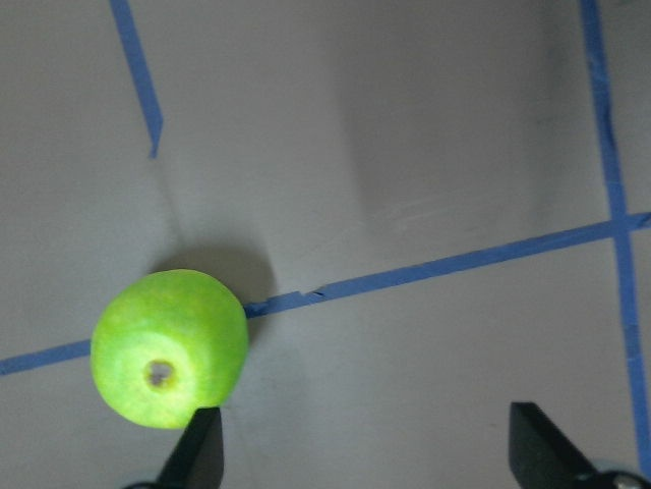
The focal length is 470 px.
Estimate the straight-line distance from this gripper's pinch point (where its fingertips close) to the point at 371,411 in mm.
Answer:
142

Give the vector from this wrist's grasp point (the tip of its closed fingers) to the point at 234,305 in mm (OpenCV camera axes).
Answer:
(-62, -26, 90)

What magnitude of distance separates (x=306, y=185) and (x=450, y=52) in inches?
4.11

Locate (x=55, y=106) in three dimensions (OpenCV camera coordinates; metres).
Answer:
(-0.150, -0.073, 0.254)

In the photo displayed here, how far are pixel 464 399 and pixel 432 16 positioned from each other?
0.222 meters

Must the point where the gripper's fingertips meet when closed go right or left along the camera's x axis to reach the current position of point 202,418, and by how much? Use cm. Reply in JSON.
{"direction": "left", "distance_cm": 4.8}

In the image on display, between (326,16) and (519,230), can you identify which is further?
(519,230)

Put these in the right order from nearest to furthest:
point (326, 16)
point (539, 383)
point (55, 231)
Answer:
1. point (326, 16)
2. point (55, 231)
3. point (539, 383)

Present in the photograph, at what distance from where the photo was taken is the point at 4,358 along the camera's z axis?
0.285 meters

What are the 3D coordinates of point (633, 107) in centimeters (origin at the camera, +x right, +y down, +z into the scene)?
(16.4, -7.3, 25.5)

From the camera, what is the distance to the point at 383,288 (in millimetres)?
276

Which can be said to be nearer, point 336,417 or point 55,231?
point 55,231

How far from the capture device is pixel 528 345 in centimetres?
28.4

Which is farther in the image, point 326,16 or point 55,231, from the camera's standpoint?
point 55,231

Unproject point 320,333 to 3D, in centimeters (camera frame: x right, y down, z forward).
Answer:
(-0.6, 5.5, 28.2)

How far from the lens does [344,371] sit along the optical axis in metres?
0.288

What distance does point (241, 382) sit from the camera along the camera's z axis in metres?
0.289

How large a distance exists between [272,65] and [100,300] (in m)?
0.168

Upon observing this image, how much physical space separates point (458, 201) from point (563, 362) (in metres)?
0.121

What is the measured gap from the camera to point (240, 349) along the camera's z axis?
0.240 meters

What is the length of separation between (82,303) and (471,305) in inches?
9.06

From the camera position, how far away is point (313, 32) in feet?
0.811

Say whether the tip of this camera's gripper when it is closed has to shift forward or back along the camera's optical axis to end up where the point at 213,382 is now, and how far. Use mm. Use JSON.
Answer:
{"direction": "forward", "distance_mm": 67}

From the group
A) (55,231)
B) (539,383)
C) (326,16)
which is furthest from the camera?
(539,383)

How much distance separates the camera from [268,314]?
0.280 meters

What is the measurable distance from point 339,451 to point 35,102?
0.271 meters

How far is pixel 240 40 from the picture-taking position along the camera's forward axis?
0.814ft
